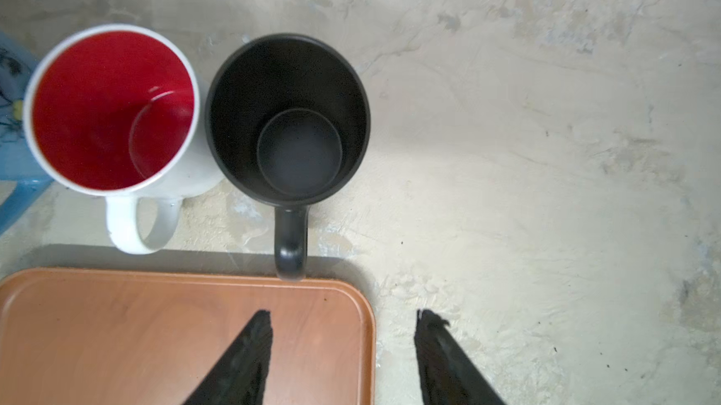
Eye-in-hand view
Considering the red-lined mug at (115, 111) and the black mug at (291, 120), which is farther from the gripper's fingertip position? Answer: The red-lined mug.
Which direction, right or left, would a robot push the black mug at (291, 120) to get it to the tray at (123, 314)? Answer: Left.
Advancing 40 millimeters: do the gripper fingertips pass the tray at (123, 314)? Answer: No.
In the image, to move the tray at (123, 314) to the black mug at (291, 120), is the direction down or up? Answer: Up.
